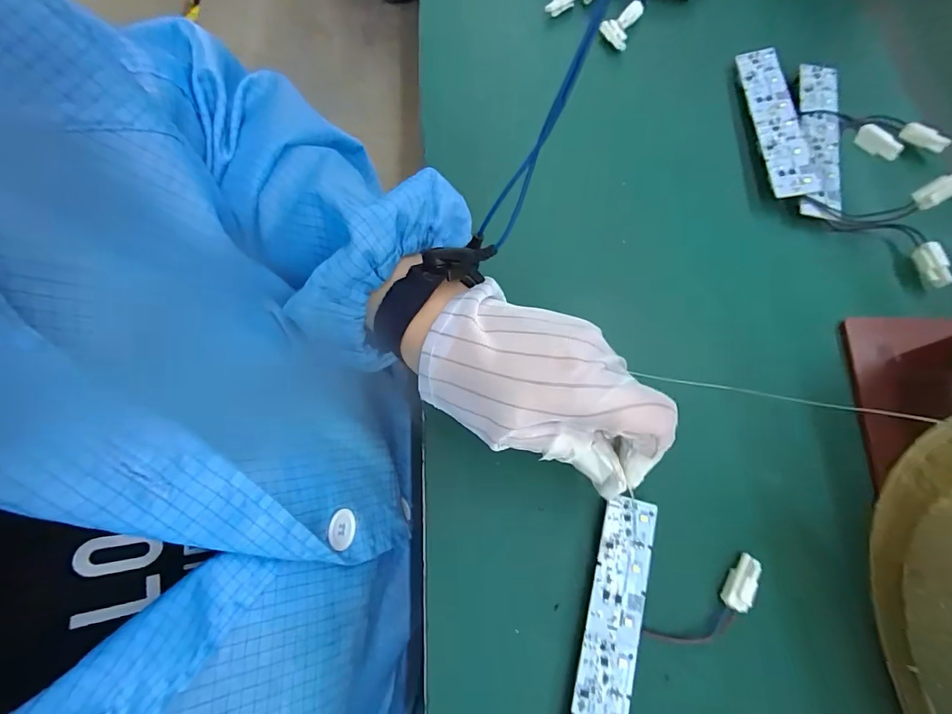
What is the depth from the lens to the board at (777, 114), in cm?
29.8
